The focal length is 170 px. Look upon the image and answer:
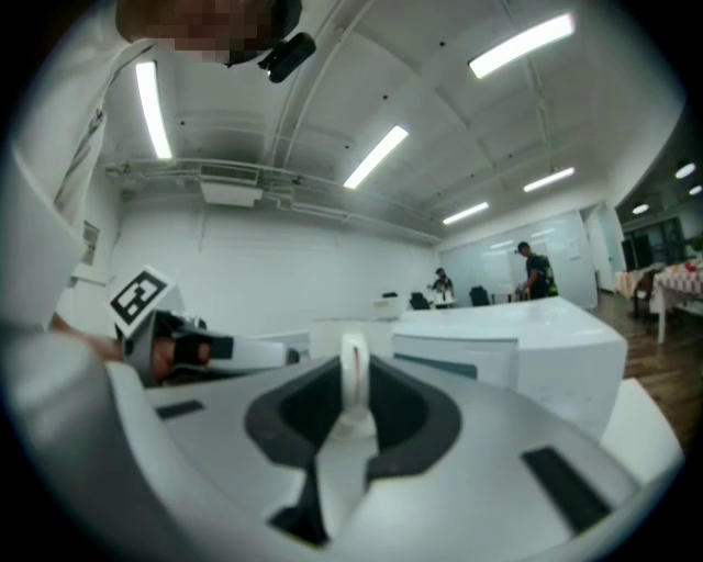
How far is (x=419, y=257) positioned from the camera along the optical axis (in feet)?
16.819

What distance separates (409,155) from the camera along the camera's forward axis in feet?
9.249

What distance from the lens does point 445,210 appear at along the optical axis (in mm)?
4821

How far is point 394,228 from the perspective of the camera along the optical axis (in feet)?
14.823

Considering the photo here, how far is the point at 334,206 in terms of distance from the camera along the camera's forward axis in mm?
3445

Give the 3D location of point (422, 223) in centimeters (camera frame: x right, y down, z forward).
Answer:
(225.3, -179.8, 516.3)

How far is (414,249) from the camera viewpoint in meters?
5.104

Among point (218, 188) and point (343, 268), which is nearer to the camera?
point (218, 188)

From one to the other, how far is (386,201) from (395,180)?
616 millimetres

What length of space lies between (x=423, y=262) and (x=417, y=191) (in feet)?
7.314

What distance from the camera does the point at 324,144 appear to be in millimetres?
2438

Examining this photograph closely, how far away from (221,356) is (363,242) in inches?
160.85

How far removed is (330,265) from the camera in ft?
11.276

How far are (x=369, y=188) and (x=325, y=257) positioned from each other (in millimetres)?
2142

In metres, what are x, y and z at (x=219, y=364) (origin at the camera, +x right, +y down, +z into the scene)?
(-0.106, 0.069, 0.098)

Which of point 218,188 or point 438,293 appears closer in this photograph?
point 218,188

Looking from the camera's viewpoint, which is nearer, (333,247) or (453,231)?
(333,247)
